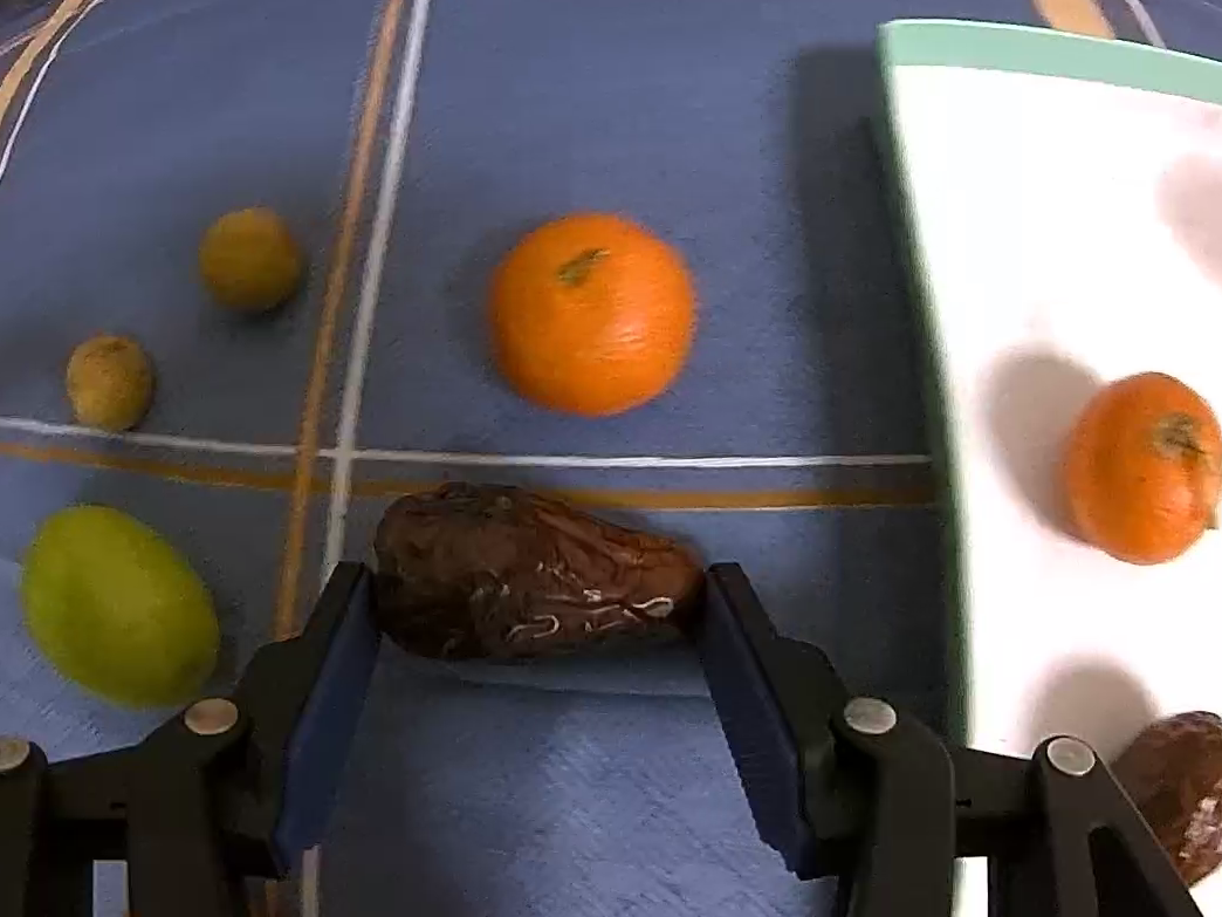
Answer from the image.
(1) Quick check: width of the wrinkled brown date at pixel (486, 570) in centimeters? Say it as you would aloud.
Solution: Three centimetres
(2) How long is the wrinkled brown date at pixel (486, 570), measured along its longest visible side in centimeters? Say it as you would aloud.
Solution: Five centimetres
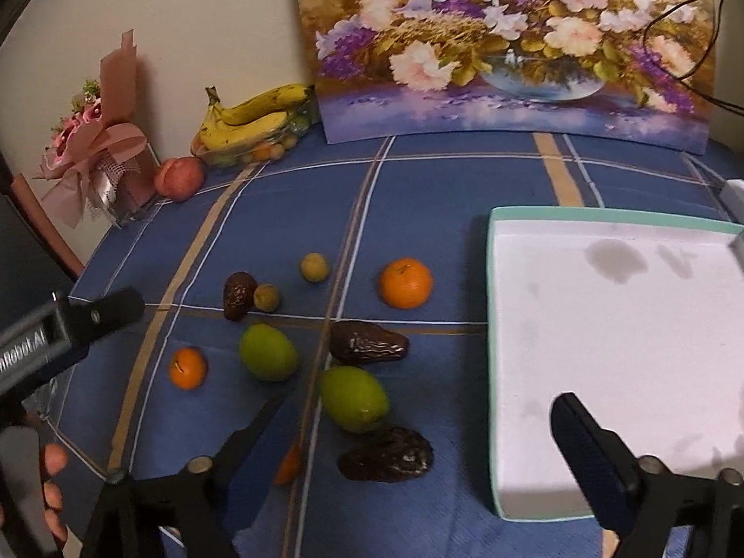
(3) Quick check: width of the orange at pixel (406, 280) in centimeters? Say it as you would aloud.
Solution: Four centimetres
